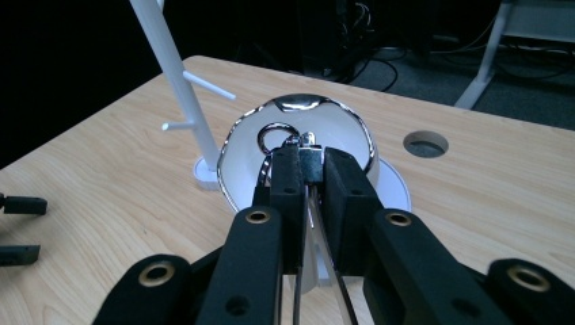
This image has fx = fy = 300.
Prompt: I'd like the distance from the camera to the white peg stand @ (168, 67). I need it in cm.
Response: 27.0 centimeters

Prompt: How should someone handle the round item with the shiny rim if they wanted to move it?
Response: Hold it steadily by its outer edge and lift it slowly so it doesn't tip or scratch.

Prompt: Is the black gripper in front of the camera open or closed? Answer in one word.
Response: Closed

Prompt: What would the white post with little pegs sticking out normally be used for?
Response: It is normally used for hanging things, such as mugs, from its pegs.

